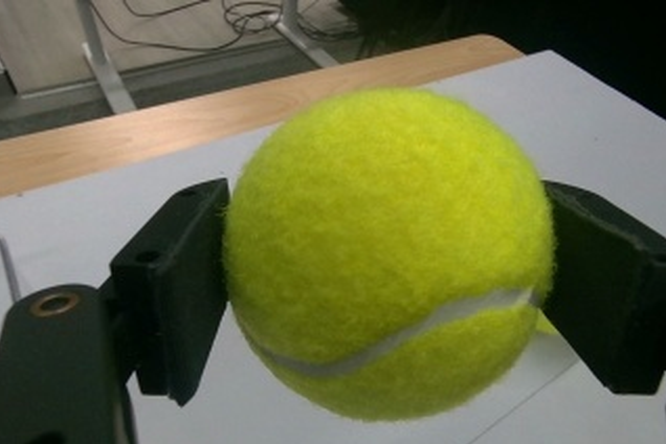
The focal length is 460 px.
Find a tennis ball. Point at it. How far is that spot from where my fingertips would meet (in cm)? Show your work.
Where the fingertips would meet: pixel (371, 231), depth ≈ 10.8 cm
Tennis ball: pixel (386, 256), depth ≈ 7.6 cm
Ahead = object depth - fingertip depth = 7.6 - 10.8 = -3.2 cm
Right of the fingertips ≈ 0.1 cm
Down from the fingertips ≈ 0.5 cm
Distance = √(ahead² + right² + down²) = √((-3.2)² + 0.1² + 0.5²) = 3.2 cm
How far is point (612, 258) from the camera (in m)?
0.083
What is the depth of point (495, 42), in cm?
62.8
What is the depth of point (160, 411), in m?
0.232
